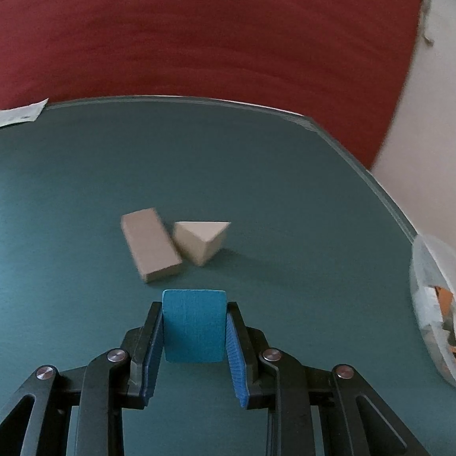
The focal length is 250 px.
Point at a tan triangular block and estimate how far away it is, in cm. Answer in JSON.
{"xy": [203, 240], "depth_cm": 15.9}
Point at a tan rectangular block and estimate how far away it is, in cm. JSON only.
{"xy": [151, 249], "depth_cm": 16.9}
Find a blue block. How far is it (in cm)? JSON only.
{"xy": [193, 325], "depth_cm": 10.5}
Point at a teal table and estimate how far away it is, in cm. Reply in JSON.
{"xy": [17, 244], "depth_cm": 16.9}
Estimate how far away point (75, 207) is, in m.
0.206
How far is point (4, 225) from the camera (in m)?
0.180
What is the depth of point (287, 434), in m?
0.042
